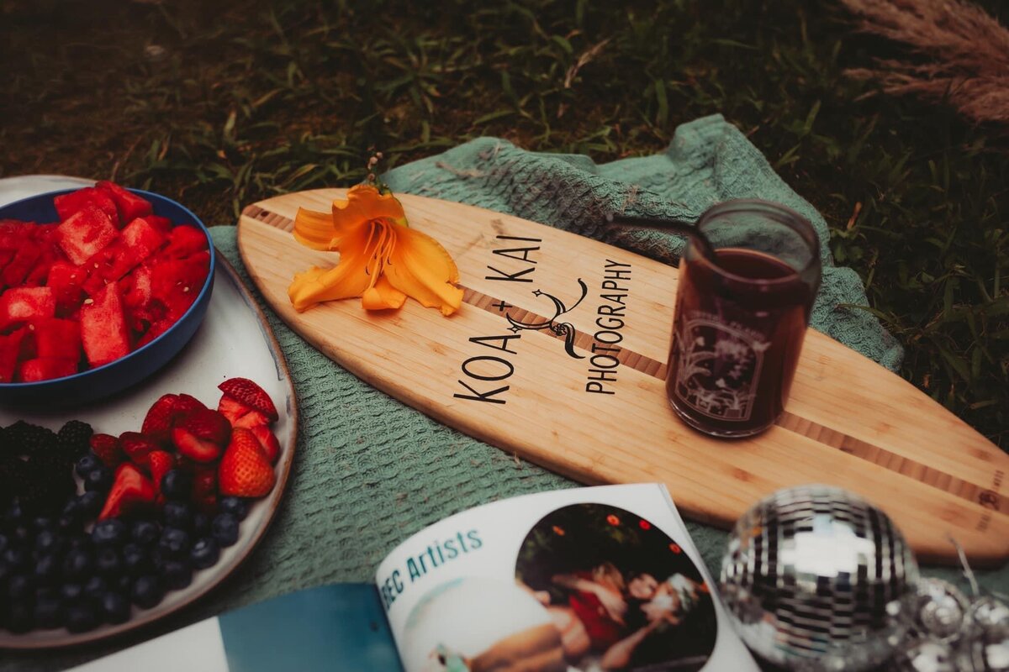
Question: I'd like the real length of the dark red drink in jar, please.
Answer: roughly 0.118 metres

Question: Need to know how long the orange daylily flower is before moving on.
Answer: roughly 0.103 metres

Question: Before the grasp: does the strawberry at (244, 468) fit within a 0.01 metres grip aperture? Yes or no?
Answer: no

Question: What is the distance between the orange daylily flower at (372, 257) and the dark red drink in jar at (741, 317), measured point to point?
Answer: roughly 0.248 metres

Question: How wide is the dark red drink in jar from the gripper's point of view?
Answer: roughly 0.065 metres

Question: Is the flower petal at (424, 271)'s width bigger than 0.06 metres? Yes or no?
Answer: no

